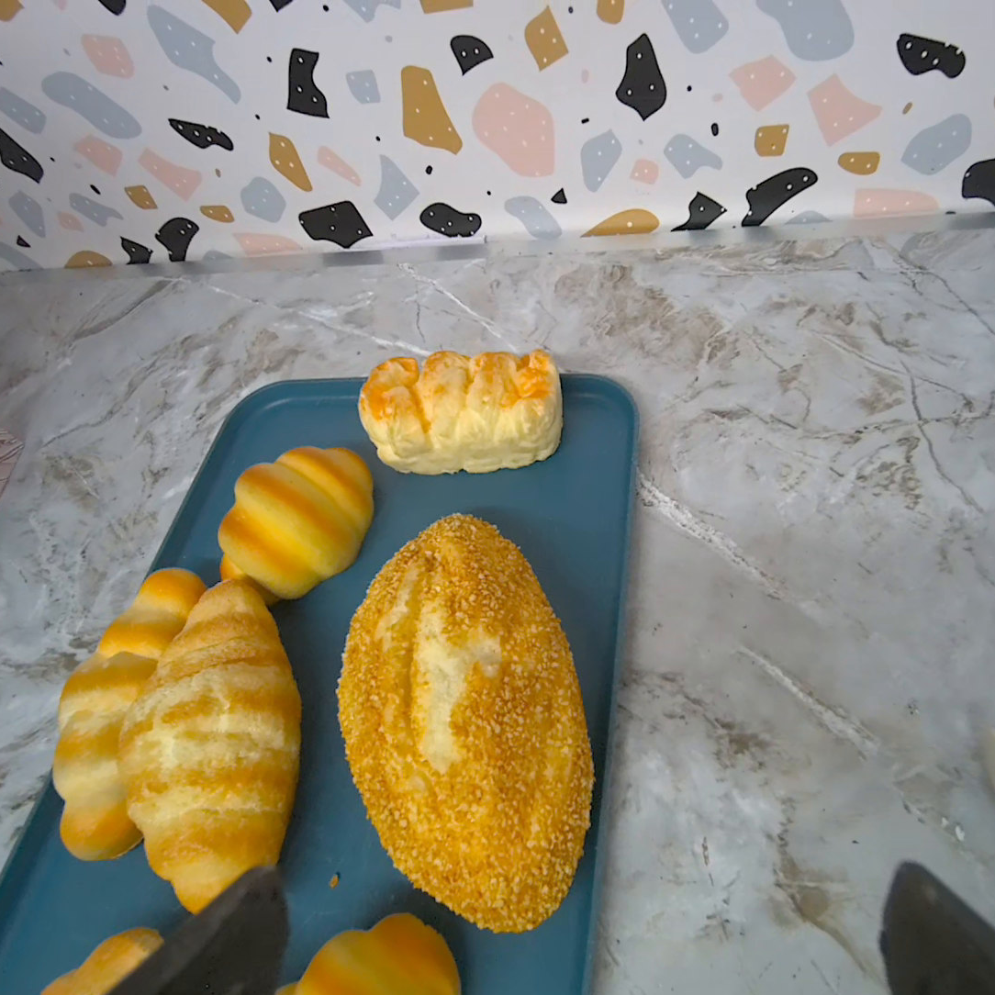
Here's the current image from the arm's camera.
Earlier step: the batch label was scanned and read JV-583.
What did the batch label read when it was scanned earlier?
It read JV-583.
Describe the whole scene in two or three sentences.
A blue tray holding several golden-brown breads of different shapes sits on a grey marble-patterned surface. Behind it is a white wall or panel with a terrazzo pattern in black, pink, mustard and grey-blue. Dark gripper tips show at the bottom edge of the picture.
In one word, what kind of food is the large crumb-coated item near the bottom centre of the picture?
Bread
What is the distance that the fingertips are from the loaf @ [464, 723]? Report lengths in mm.
143 millimetres
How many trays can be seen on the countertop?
There is one tray on the countertop.
